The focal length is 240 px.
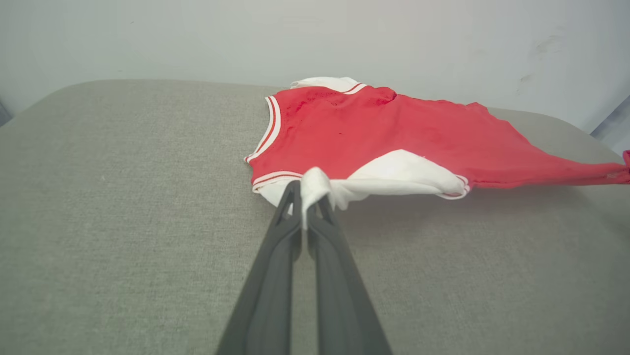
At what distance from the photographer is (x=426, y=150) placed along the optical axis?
328mm

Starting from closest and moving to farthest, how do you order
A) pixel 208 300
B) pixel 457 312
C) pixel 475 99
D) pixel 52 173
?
pixel 208 300
pixel 457 312
pixel 52 173
pixel 475 99

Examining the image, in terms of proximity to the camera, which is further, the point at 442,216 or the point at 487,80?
the point at 487,80

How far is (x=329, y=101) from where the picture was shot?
0.38 m

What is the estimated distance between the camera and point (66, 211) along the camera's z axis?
203mm

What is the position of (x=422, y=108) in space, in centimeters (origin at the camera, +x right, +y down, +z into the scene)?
(19.1, -11.1, 42.9)

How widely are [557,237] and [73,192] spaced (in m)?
0.51

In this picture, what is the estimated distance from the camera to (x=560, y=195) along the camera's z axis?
0.31 meters

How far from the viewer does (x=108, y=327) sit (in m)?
0.15

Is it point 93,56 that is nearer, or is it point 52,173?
point 52,173

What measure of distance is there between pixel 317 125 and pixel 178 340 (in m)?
0.26

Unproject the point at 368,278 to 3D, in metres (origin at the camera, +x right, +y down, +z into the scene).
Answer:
(0.045, 0.092, 0.202)

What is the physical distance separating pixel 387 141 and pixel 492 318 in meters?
0.22

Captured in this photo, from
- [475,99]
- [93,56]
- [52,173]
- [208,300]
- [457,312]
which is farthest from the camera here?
[475,99]

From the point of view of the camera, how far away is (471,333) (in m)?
0.19

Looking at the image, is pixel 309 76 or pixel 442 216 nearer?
pixel 442 216

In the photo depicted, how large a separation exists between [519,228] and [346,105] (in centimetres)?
26.5

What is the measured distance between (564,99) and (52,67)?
4.936 ft

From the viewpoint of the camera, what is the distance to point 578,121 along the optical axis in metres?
0.84

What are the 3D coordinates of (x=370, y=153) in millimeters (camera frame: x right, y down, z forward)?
(69, -20, 297)

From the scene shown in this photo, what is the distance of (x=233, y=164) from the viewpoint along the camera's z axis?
0.27 meters

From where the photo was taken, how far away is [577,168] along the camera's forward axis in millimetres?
292

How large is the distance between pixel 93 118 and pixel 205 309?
308 millimetres
